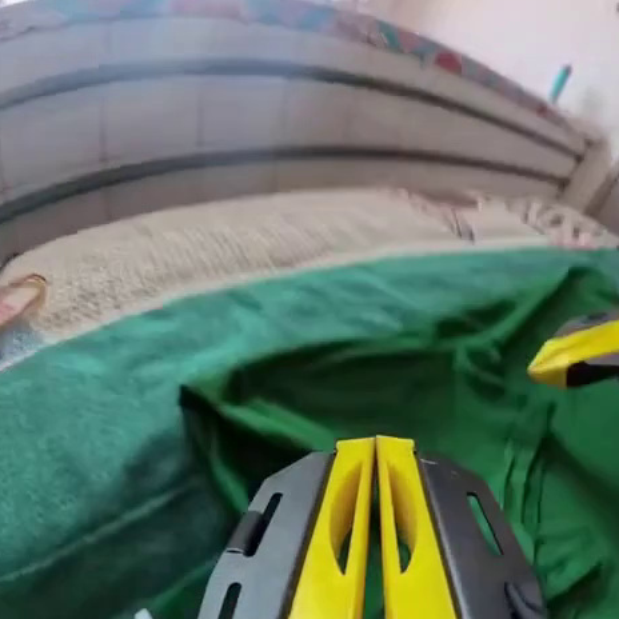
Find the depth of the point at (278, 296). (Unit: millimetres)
327
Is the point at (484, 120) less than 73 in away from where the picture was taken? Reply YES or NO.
YES
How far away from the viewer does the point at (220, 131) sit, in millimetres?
891
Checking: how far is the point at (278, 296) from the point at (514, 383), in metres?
0.22
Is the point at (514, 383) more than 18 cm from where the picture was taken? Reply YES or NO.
YES
